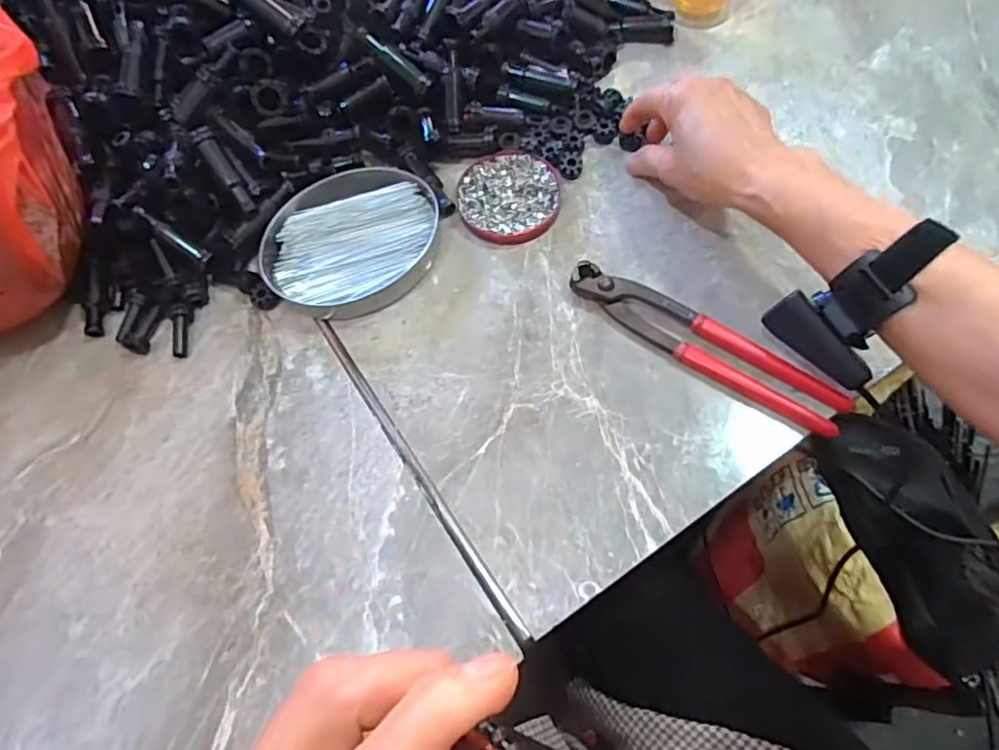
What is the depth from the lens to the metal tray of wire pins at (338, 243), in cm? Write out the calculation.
Edge pixels: (258, 248), (436, 247)
True span parallel to the image plane ~ 13.5 cm
Span in pixels = sqrt((436 - 258)**2 + (248 - 247)**2) = 178 px
Focal length ~ 600 px
Depth = focal length * true span / span in pixels = 600 * 13.5 / 178 = 45.5 cm
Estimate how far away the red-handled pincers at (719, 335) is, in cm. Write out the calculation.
Edge pixels: (569, 278), (838, 428)
True span parallel to the image plane ~ 21.0 cm
Span in pixels = sqrt((838 - 569)**2 + (428 - 278)**2) = 308 px
Depth = focal length * true span / span in pixels = 600 * 21.0 / 308 = 40.9 cm
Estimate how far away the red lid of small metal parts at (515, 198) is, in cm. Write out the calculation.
Edge pixels: (456, 198), (561, 198)
True span parallel to the image plane ~ 8.3 cm
Span in pixels = 561 - 456 = 105 px
Depth = focal length * true span / span in pixels = 600 * 8.3 / 105 = 47.4 cm
